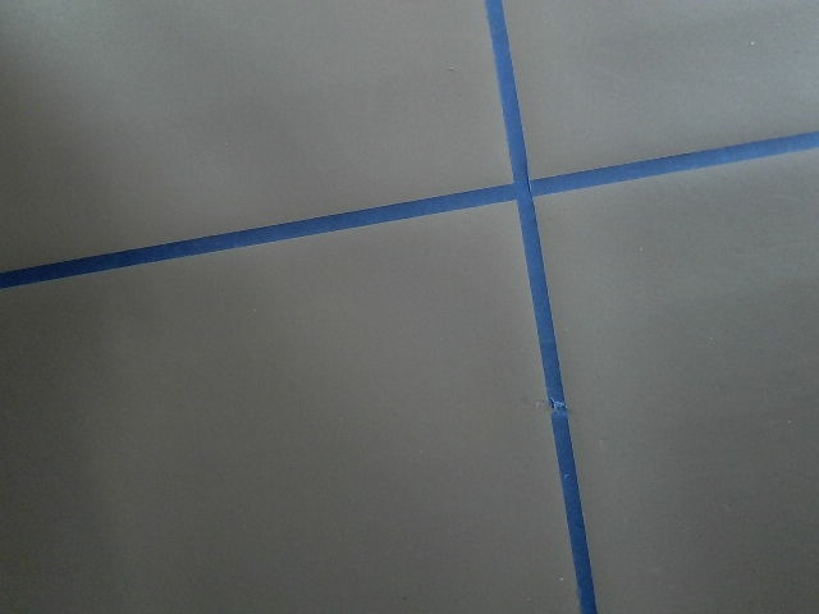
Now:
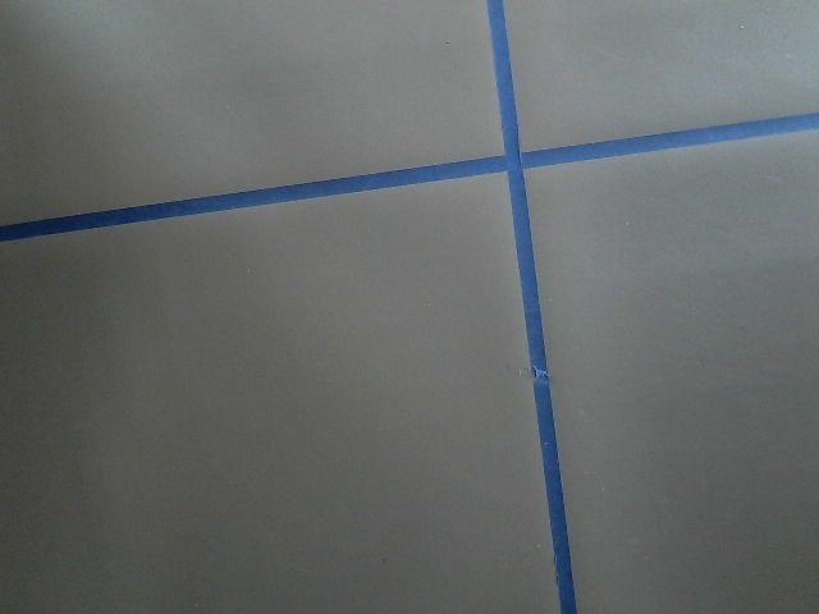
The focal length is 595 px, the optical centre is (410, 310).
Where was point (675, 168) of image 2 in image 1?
[688, 190]
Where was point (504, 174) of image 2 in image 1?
[514, 203]
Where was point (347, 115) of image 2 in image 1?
[349, 148]
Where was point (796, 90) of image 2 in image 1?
[810, 106]
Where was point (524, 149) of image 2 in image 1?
[533, 176]
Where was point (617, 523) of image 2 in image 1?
[640, 553]
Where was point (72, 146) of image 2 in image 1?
[66, 189]
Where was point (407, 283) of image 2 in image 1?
[418, 317]
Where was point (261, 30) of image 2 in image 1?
[257, 62]
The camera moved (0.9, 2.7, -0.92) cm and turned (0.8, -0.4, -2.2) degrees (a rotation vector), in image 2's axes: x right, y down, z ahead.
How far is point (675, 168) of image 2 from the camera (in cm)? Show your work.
In image 1: (688, 190)
Lens distortion: small
Corrected for the turn = (688, 190) rotated by (-0.8, 0.4, 2.2) degrees = (697, 209)
Disparity in y = 209 − 168 = 41 px
Pixels from centre = 209 − 310 = -101 px
Depth = (focal length × move down − pixels from centre × move ahead) / disparity = (595 × 2.7 − (-101) × (-0.92)) / 41 = (1606.5 − 92.92) / 41 = 1513.58 / 41 = 36.9 cm
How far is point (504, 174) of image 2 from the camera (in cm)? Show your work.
In image 1: (514, 203)
Lens distortion: small
Corrected for the turn = (514, 203) rotated by (-0.8, 0.4, 2.2) degrees = (522, 216)
Disparity in y = 216 − 174 = 42 px
Pixels from centre = 216 − 310 = -94 px
Depth = (focal length × move down − pixels from centre × move ahead) / disparity = (595 × 2.7 − (-94) × (-0.92)) / 42 = (1606.5 − 86.48) / 42 = 1520.02 / 42 = 36.2 cm
